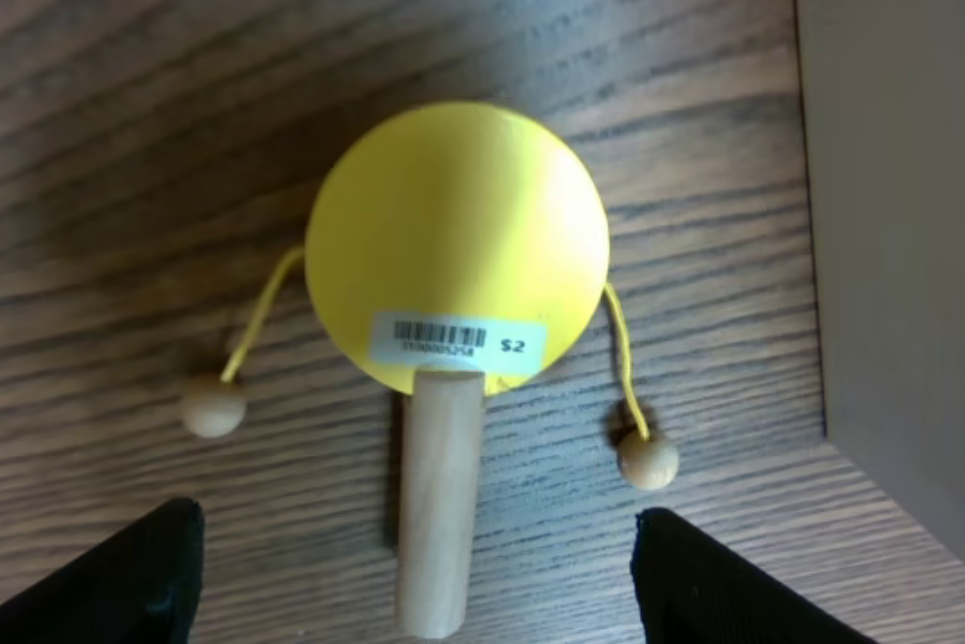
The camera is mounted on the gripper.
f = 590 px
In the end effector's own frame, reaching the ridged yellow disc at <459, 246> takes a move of 1 cm right, 4 cm up and 2 cm forward.
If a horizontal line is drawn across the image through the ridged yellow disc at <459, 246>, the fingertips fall below it.
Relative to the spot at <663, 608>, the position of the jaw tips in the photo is higher.
